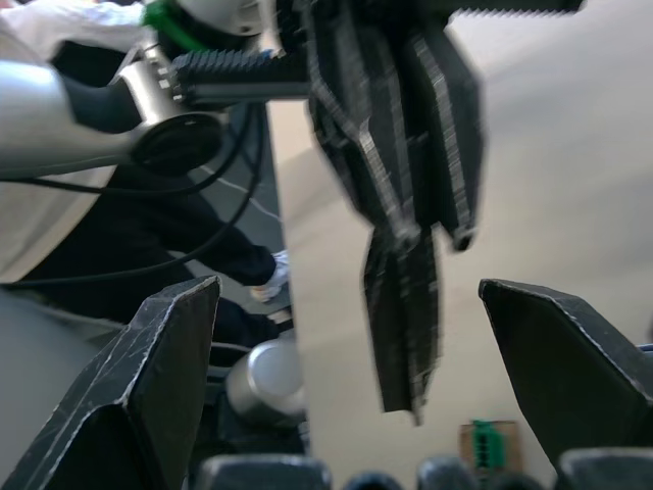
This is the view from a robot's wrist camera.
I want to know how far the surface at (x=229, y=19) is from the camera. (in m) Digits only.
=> 0.224
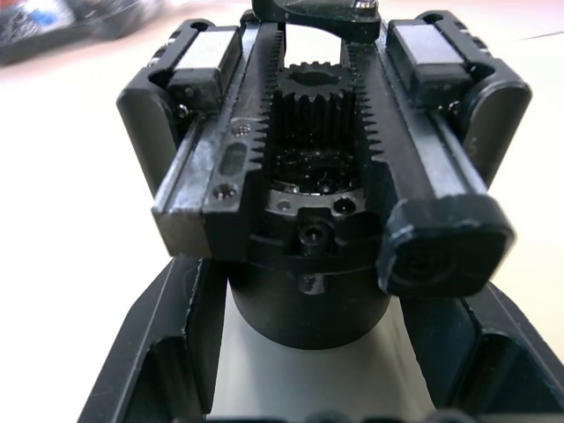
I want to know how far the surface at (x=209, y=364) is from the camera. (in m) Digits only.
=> 0.070
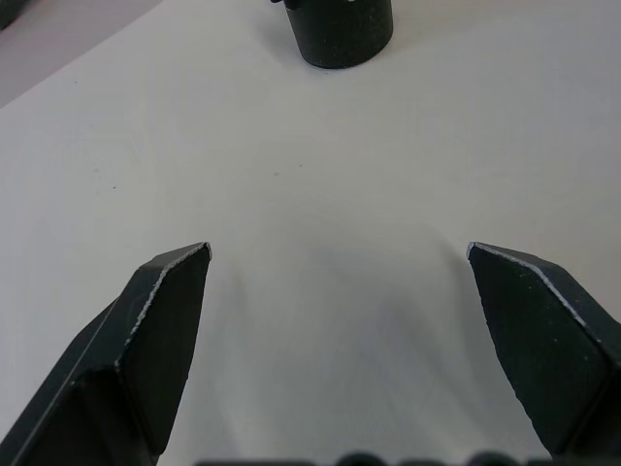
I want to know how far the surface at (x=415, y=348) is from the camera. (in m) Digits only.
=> 0.109
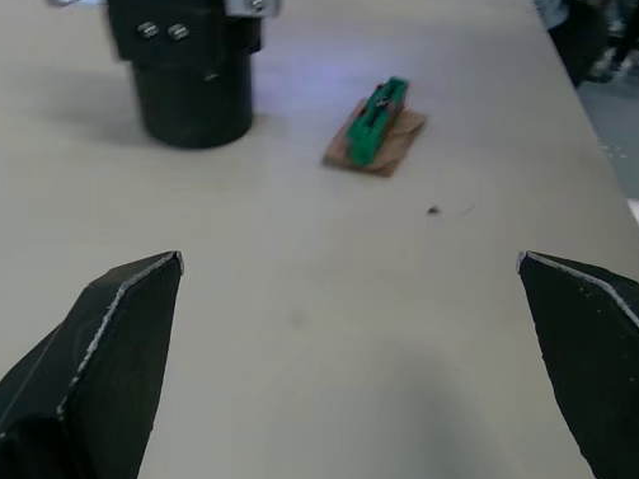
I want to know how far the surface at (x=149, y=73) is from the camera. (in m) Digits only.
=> 0.184
